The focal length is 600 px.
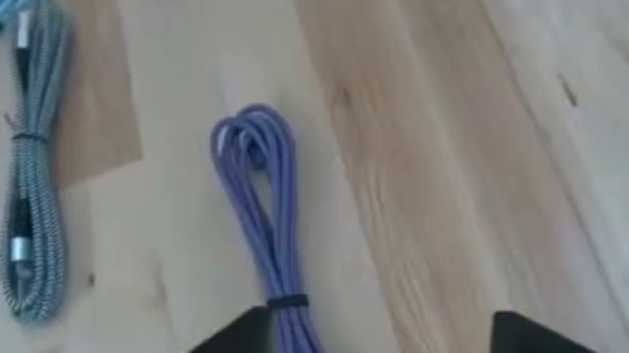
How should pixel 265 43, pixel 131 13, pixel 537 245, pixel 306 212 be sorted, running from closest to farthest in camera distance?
pixel 537 245
pixel 306 212
pixel 265 43
pixel 131 13

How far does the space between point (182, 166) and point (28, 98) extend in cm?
8.7

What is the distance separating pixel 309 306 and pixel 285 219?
1.39 inches

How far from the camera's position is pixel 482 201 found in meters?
0.227

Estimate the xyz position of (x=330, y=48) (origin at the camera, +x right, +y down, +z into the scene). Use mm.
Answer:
(7, -56, 273)

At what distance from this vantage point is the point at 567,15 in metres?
0.247

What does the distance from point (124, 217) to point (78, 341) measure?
56 mm

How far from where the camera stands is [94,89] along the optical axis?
0.301 m

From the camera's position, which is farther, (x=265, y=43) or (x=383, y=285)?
(x=265, y=43)

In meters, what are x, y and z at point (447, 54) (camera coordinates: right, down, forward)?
(0.056, -0.051, 0.255)

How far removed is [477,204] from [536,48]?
0.232 feet

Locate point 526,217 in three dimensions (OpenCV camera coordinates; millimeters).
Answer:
(79, 15, 220)

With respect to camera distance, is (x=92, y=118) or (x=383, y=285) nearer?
(x=383, y=285)

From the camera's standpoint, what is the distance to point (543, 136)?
9.06 inches

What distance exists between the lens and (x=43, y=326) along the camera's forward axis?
25.8cm

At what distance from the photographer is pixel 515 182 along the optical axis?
226mm

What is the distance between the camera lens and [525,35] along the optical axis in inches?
9.79

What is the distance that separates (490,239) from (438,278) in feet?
0.079

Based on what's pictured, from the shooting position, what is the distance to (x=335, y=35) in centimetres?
27.4

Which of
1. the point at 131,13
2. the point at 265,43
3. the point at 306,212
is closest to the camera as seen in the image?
the point at 306,212

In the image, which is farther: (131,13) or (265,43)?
(131,13)

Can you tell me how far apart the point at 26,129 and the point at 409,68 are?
17.8 centimetres

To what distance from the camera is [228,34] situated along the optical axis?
11.48 inches
